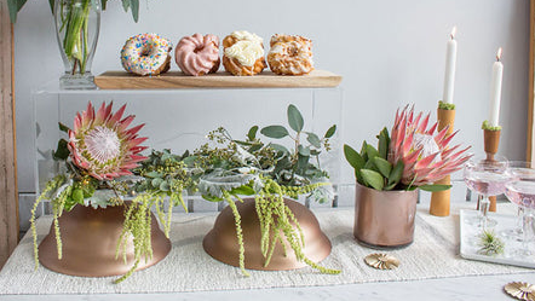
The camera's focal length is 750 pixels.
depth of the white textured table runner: 1.3m
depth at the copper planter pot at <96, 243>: 1.3m
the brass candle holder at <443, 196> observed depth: 1.6m
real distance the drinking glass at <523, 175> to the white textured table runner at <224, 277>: 0.6m
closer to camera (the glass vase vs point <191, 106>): The glass vase
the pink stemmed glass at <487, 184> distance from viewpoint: 1.4m
